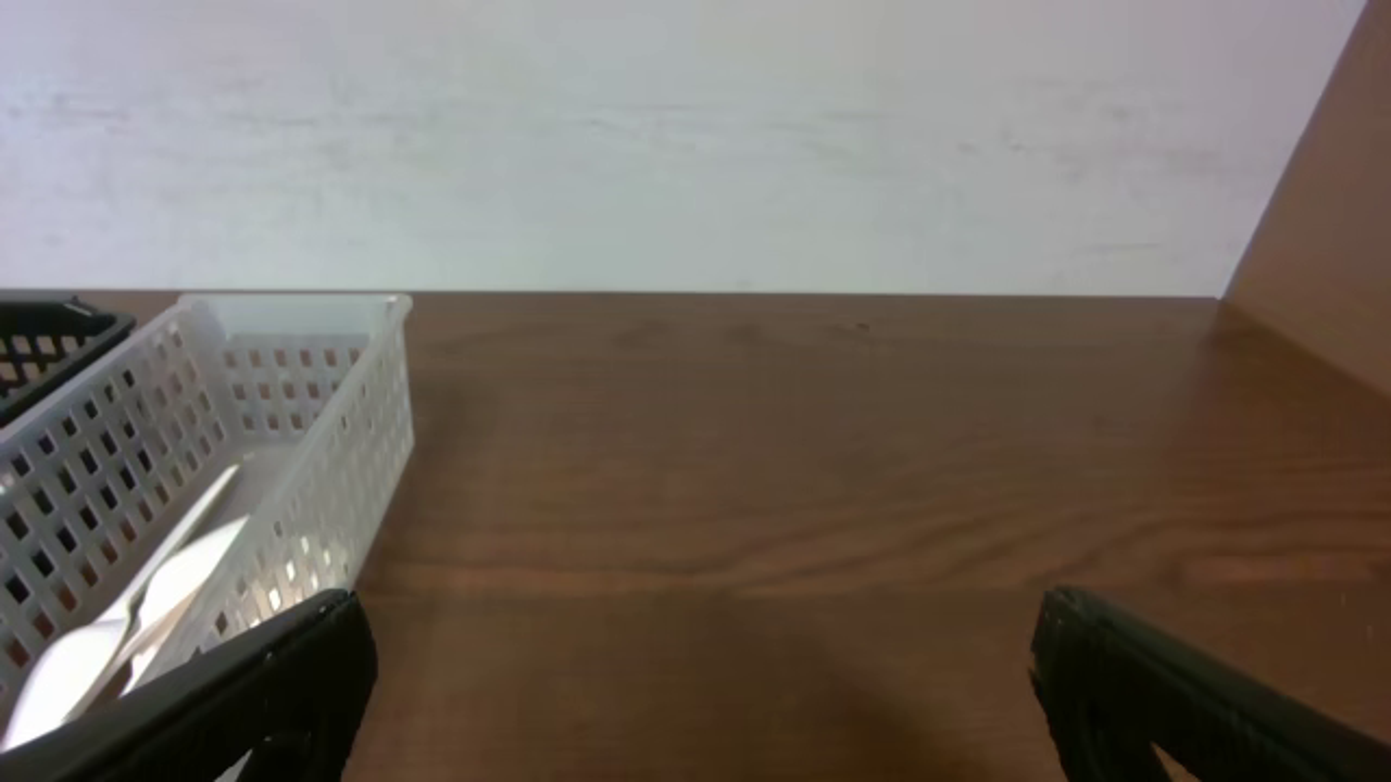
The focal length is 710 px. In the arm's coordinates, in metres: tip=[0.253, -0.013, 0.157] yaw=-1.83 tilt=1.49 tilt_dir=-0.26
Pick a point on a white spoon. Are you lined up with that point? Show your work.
White spoon: at (70, 665)
Spot straight below the gripper: below the image
Offset right in the image ≈ -0.233 m
Offset up in the image ≈ 0.112 m
Image right, in the arm's axes = (cos(yaw), sin(yaw)) = (cos(-1.83), sin(-1.83)) = (-0.256, -0.967)
Image up, in the arm's axes = (-sin(yaw), cos(yaw)) = (0.967, -0.256)
Move = offset right · image right + offset up · image up = -0.233 · (-0.256, -0.967) + 0.112 · (0.967, -0.256) = (0.168, 0.197) m
New position = tip + move = (0.253, -0.013) + (0.168, 0.197) = (0.421, 0.184) m
Distance to move = √(0.168² + 0.197²) = 0.259 m
Lined up (within 0.02 m)? 0.259 ≥ 0.02, so no
